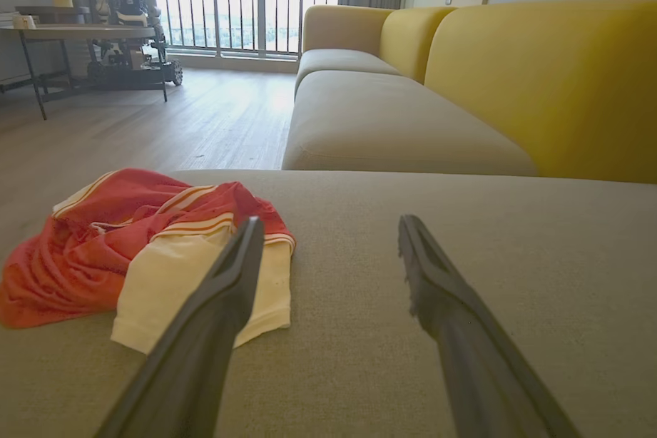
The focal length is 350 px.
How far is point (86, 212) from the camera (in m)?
0.337
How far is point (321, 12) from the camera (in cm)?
279.6
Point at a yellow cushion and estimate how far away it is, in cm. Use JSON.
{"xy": [600, 80], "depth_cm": 68.6}
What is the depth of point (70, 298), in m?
0.268
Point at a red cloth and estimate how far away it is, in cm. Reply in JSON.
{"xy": [63, 272], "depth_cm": 28.3}
